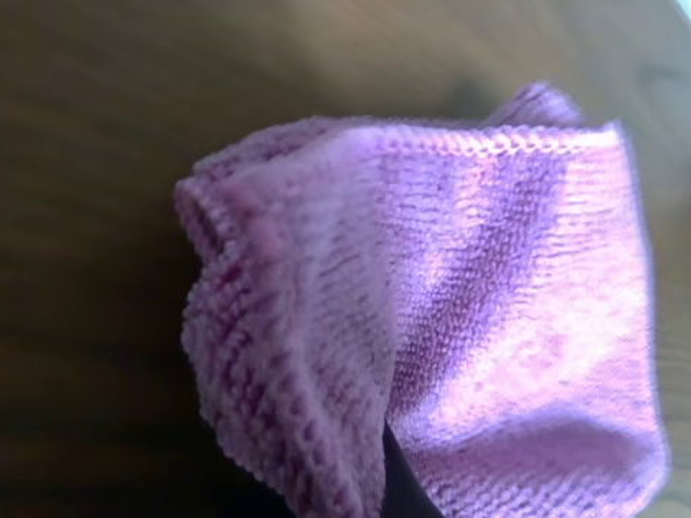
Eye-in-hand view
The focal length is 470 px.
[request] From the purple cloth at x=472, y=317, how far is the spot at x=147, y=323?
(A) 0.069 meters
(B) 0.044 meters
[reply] A
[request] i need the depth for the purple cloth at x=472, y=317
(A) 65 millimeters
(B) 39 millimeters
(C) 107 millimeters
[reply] C
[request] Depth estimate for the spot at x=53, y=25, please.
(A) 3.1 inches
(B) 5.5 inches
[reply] A
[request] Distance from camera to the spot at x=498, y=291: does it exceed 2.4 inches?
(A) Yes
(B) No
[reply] A
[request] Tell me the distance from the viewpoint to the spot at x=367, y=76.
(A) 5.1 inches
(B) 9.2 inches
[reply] A
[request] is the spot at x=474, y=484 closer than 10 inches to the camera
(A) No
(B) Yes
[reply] B
